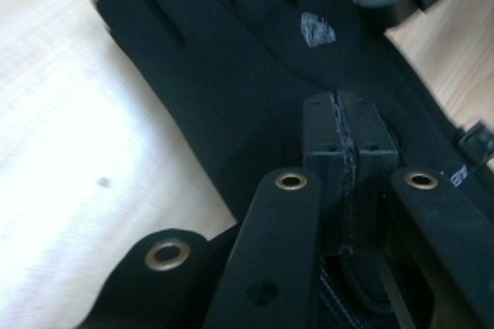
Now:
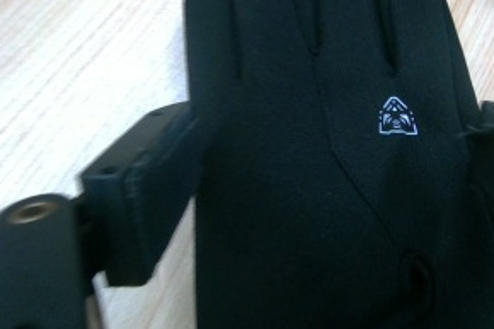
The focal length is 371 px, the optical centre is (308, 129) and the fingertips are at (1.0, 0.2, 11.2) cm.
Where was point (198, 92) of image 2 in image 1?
[197, 22]
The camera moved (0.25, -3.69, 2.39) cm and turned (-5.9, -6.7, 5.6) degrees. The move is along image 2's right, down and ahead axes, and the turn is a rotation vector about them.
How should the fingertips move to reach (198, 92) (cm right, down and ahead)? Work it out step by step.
Match in image 1: (197, 22)
Lens distortion: small
With the camera's turn undone = (197, 22) rotated by (5.9, 6.7, -5.6) degrees = (228, -7)
Disparity in y = -7 - 92 = -99 px
Pixels from centre = -7 - 129 = -136 px
Depth = (focal length · move down - pixels from centre · move ahead) / disparity = (371 · (-3.69) - (-136) · 2.39) / (-99) = (-1368.99 - (-325.04)) / (-99) = -1043.95 / (-99) = 10.5 cm
Right of the camera = (x - centre x) · depth / focal length = (198 - 308) · 10.5 / 371 = -3.1 cm
Down from the camera = (y - centre y) · depth / focal length = (92 - 129) · 10.5 / 371 = -1.0 cm
From the fingertips = (right, down, depth) - fingertips = (-3.1, -1.0, 10.5) - (1.0, 0.2, 11.2) = (-4.1, -1.2, -0.7) cm
Between the fingers? maybe
